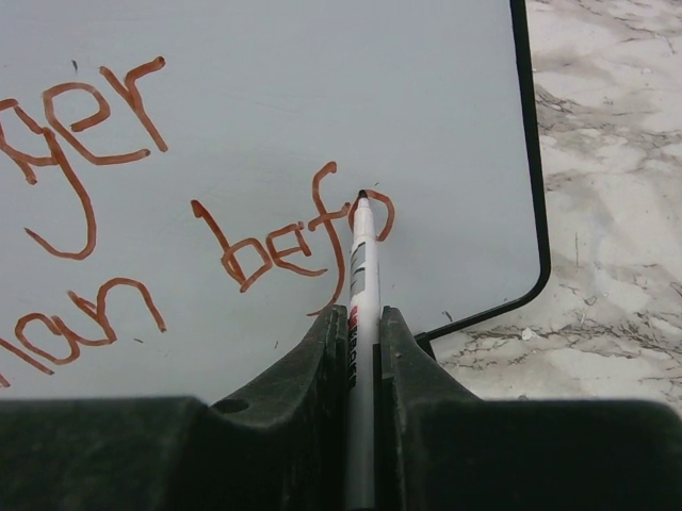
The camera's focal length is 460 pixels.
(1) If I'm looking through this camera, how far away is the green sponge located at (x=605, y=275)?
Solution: There isn't a green sponge in this view.
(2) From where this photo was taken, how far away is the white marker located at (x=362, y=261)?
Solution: 164 millimeters
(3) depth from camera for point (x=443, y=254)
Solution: 222 millimeters
